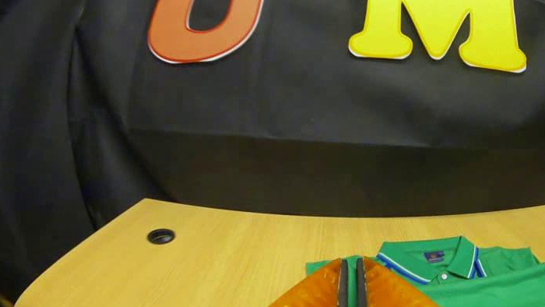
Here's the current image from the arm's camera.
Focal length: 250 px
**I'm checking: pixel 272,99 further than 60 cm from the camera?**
no

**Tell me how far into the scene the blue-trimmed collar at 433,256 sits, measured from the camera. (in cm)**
28.7

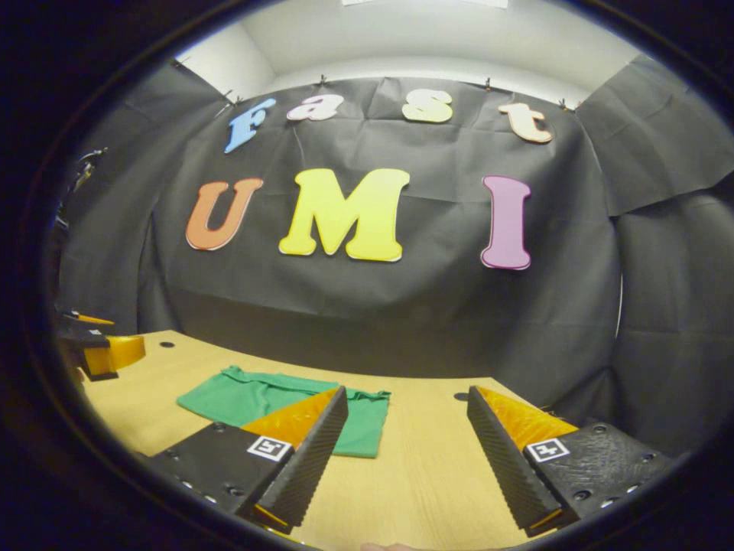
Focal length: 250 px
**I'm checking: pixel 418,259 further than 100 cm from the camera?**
no

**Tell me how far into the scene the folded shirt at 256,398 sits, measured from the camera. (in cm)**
40.5

